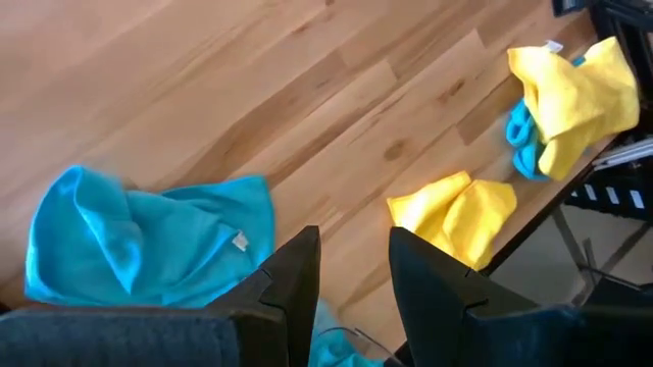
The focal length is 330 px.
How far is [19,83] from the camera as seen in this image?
31.0 cm

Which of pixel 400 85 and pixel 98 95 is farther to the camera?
pixel 400 85

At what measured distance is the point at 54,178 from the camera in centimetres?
33.1

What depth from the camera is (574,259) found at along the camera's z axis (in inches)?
77.22

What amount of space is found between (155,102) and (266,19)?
0.500 ft

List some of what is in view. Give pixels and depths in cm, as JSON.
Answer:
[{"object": "yellow towel", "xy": [455, 213], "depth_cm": 44.9}, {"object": "loose teal towel", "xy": [143, 245], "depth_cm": 33.6}]

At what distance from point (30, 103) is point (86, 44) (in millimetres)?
78

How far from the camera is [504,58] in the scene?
1.581 feet

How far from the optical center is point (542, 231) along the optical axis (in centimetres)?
184.0

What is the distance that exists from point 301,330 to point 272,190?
0.339 m

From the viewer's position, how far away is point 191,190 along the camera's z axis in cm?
36.3

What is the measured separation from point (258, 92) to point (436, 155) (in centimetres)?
25.8

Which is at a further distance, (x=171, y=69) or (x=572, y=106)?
(x=572, y=106)

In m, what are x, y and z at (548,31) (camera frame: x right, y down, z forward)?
(0.336, -0.238, 0.500)

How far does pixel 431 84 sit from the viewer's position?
0.450m

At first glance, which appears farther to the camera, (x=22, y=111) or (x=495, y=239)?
(x=495, y=239)

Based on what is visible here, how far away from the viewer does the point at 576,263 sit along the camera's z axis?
197.3cm

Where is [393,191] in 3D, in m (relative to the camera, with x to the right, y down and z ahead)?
(0.089, 0.006, 0.457)
